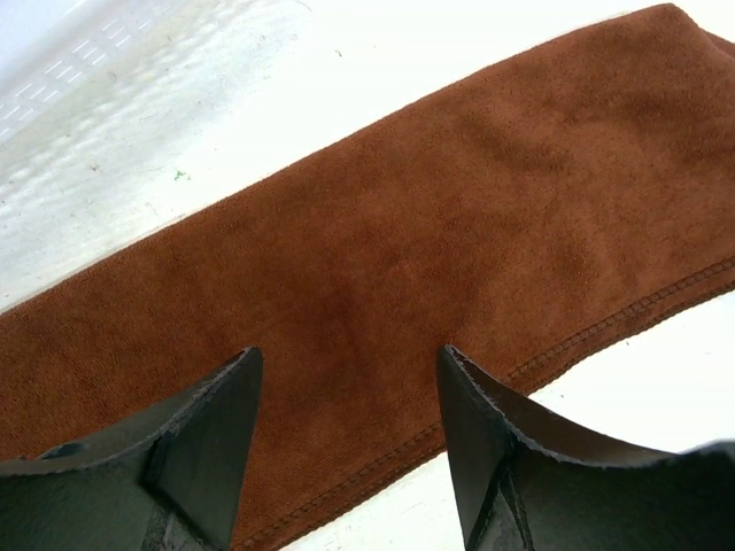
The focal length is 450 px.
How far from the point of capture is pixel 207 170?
0.188 m

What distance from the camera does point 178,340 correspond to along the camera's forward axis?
0.618 feet

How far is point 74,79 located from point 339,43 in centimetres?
10.8

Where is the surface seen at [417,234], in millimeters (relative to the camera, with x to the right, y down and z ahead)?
(19, -20, 204)

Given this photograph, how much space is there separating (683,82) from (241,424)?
0.827 ft

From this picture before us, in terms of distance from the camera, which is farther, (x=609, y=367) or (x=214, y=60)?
(x=609, y=367)

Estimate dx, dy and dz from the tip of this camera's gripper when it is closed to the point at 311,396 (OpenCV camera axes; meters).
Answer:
(-0.020, 0.029, 0.054)

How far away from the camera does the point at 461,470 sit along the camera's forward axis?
0.114 metres

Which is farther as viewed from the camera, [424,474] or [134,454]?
[424,474]

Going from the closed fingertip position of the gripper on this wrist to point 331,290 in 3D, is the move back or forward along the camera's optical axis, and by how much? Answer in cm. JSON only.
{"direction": "forward", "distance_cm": 5.1}

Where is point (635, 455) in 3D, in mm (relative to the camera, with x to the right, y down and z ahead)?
(37, 25, 62)

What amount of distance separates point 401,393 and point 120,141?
16.2cm

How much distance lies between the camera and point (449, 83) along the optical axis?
0.205m

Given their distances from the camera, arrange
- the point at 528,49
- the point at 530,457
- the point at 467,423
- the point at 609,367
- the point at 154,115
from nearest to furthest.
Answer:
the point at 530,457, the point at 467,423, the point at 154,115, the point at 528,49, the point at 609,367

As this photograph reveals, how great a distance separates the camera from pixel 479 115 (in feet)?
0.674

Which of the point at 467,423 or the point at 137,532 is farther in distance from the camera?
the point at 467,423

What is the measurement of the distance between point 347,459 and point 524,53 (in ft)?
0.681

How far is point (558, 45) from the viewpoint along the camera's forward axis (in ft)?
0.692

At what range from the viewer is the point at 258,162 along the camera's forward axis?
19.2 cm

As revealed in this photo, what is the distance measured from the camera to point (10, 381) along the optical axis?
0.581 feet

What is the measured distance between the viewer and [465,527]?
0.109 meters

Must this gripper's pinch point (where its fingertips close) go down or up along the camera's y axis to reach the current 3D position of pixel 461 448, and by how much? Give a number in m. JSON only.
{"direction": "down", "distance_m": 0.019}

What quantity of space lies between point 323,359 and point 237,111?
11.3 cm

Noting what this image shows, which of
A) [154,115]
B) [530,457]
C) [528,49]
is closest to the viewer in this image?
[530,457]

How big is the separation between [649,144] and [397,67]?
0.433ft

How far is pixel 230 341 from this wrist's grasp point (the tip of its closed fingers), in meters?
0.070

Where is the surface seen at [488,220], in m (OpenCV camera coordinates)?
(0.053, -0.027, 0.210)
